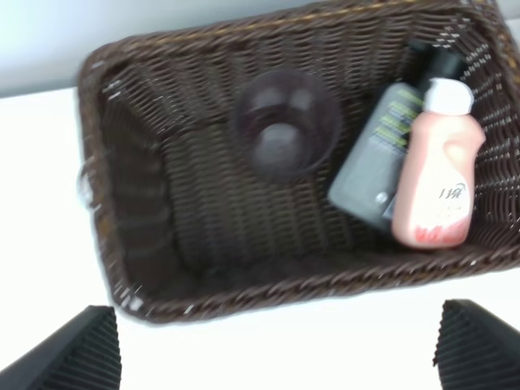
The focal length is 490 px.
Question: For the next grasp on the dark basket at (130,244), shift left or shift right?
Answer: Going by the photo, left.

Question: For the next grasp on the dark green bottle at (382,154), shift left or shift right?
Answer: Going by the photo, right.

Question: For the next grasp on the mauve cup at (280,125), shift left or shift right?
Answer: Going by the photo, right.

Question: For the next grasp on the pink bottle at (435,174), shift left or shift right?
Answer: Going by the photo, right.

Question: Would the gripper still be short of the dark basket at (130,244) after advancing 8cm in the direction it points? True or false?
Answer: True

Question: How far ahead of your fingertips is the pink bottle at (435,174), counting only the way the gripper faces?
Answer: Approximately 19.7cm.

